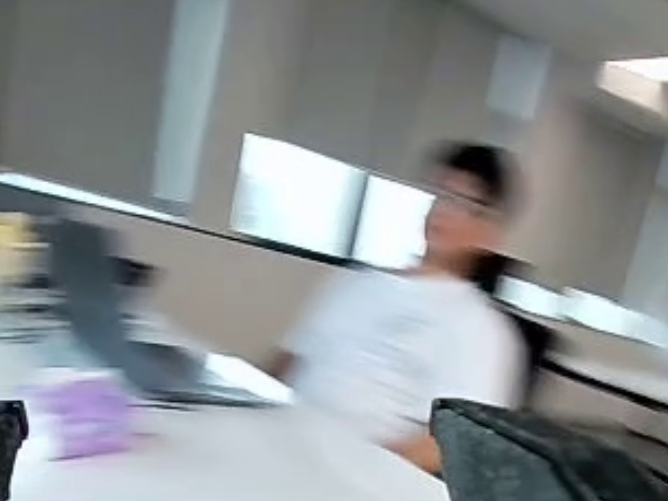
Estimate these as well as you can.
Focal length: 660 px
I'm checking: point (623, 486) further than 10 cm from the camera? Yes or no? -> no
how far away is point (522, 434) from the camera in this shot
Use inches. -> Point (522, 434) sits 3 in from the camera.
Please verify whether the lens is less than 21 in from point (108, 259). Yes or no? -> no
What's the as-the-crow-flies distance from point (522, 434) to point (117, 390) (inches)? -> The actual distance between point (522, 434) and point (117, 390) is close to 25 in.
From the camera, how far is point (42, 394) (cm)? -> In this image, the depth of point (42, 394) is roughly 61 cm.
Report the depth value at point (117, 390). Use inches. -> Measured from the camera, point (117, 390) is 26 in away.
